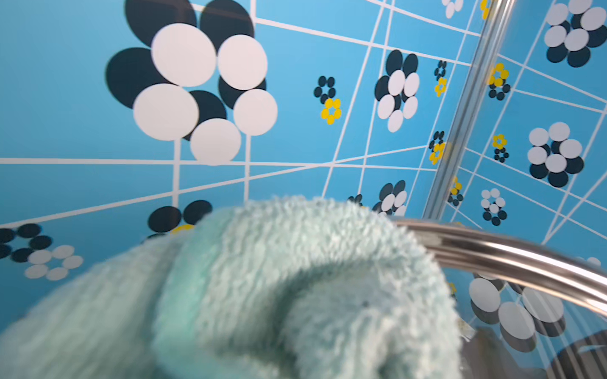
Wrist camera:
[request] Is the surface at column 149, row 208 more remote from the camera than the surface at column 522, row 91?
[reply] no
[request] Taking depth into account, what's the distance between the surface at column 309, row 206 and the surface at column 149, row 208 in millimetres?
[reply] Looks like 334 mm.
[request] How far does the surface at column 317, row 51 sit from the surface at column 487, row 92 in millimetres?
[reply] 412 mm or so.
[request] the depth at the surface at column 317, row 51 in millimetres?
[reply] I'd say 375 mm.
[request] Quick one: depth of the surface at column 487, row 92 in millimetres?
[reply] Somewhere near 541 mm.
